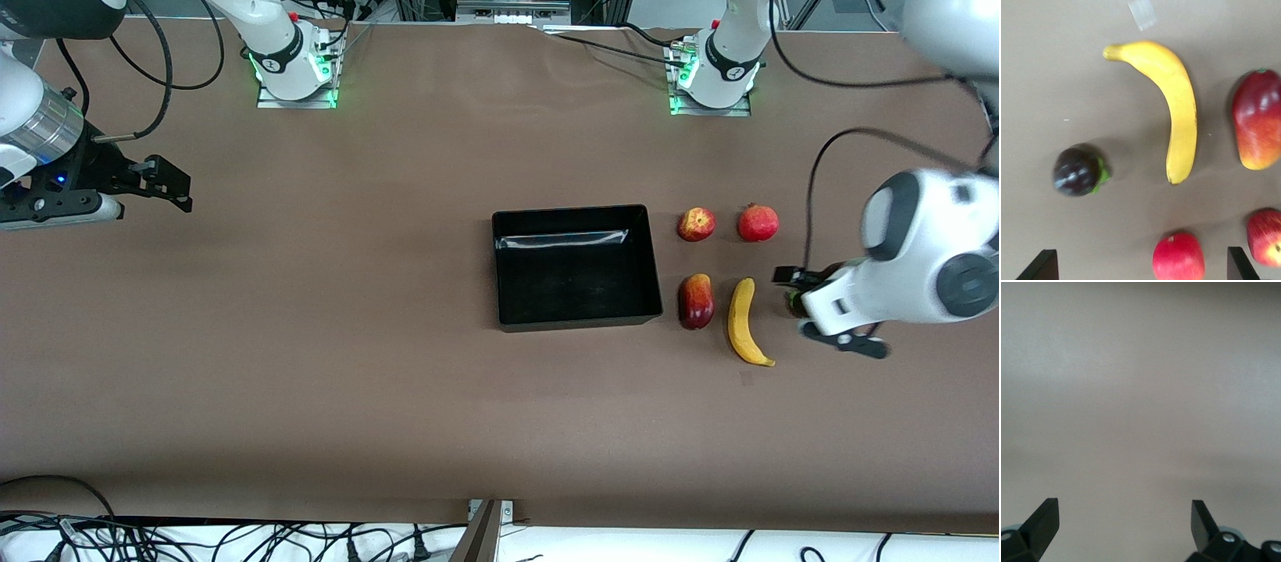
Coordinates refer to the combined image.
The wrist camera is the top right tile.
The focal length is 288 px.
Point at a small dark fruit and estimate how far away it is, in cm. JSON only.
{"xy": [1077, 172], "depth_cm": 34.7}
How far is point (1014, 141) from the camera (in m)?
0.382
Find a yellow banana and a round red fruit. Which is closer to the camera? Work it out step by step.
Yellow banana: pixel (1179, 106), depth ≈ 32.9 cm
Round red fruit: pixel (1179, 262), depth ≈ 38.7 cm
Compare the depths: 32.9 < 38.7
Closer: yellow banana
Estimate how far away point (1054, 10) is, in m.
0.318
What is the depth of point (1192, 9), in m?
0.317
